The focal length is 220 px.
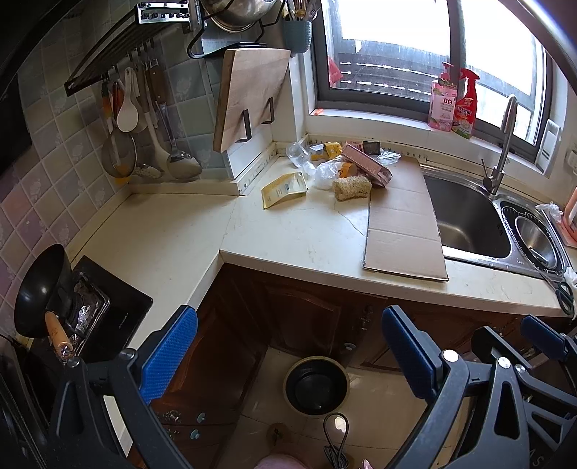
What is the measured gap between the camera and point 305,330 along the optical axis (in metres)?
0.62

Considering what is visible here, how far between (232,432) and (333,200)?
96.0 centimetres

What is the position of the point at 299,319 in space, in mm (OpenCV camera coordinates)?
(31, 228, 576)

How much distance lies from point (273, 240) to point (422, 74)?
0.84 meters

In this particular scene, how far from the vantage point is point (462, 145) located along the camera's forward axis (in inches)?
22.31

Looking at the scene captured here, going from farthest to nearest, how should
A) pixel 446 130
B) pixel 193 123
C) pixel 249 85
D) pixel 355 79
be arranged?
pixel 355 79 → pixel 446 130 → pixel 193 123 → pixel 249 85

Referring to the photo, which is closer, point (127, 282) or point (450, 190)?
point (127, 282)

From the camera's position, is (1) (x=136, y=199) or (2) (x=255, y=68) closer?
(2) (x=255, y=68)

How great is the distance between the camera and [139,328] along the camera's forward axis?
1.041ft

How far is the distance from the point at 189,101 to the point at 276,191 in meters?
0.31

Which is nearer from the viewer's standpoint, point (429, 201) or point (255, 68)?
point (255, 68)

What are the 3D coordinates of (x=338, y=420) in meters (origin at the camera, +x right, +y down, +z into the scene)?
(0.215, 0.775, 0.679)

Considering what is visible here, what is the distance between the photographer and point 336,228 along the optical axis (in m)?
0.45

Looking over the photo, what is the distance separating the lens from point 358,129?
69.1 centimetres

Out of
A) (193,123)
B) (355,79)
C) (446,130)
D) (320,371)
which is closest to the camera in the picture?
(193,123)

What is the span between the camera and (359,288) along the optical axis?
371 millimetres

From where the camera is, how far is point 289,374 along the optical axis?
2.258 ft

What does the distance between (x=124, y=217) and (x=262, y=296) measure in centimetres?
51.4

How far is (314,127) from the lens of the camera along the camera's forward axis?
738 millimetres

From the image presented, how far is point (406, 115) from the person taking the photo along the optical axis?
0.68 meters

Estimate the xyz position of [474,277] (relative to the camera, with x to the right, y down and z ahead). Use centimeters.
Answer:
(36.1, 7.9, 31.7)

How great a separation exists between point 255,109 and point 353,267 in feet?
1.41

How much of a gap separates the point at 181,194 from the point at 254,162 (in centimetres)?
24.3
